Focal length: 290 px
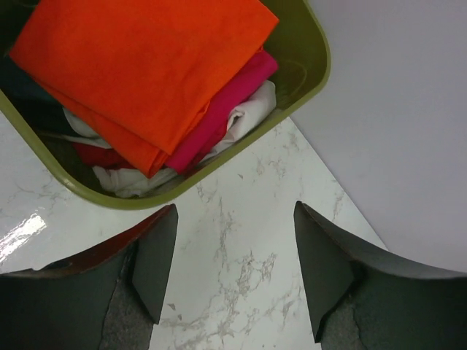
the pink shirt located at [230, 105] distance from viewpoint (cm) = 29.7
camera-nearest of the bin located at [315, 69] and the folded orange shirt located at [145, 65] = folded orange shirt
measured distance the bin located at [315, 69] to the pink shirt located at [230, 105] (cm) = 17.8
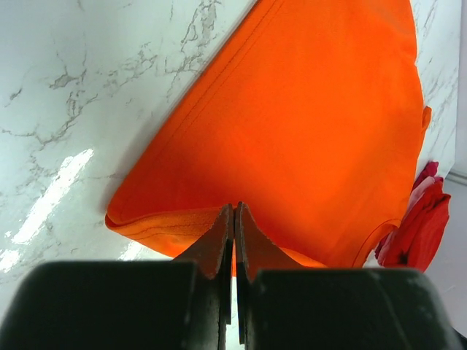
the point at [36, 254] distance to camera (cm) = 17.2
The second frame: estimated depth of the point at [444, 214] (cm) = 62.9
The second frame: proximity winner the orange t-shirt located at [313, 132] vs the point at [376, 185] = orange t-shirt located at [313, 132]
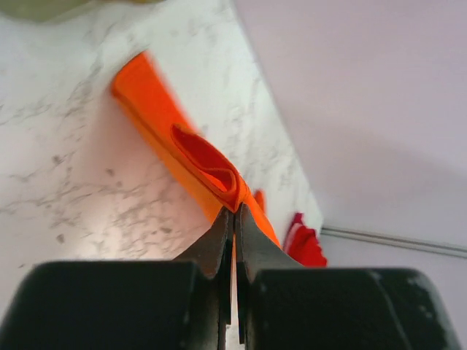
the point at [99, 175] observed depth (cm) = 34.0
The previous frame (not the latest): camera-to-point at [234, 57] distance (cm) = 20.5
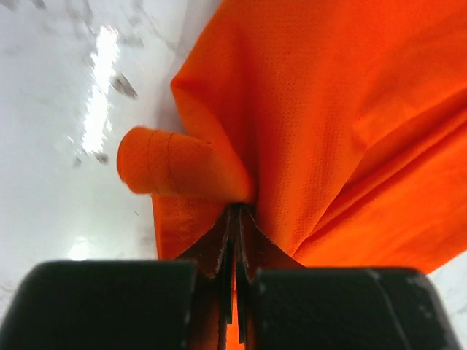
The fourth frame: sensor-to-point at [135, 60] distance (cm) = 11.4
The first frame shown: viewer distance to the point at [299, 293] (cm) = 51.4
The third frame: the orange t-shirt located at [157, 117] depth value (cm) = 38.9
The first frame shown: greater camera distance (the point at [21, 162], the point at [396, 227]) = point at [396, 227]
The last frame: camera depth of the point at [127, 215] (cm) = 14.2
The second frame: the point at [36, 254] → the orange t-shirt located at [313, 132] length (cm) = 26.0
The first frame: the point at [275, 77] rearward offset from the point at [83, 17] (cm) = 19.6
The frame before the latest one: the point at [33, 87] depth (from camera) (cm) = 28.0
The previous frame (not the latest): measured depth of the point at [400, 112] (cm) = 57.2
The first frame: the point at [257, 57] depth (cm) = 34.3
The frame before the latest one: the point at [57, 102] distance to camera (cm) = 29.8
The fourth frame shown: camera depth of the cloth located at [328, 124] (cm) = 13.0
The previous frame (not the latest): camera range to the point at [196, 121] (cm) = 47.2
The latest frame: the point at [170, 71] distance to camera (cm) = 11.9
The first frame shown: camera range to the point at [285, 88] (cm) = 46.2
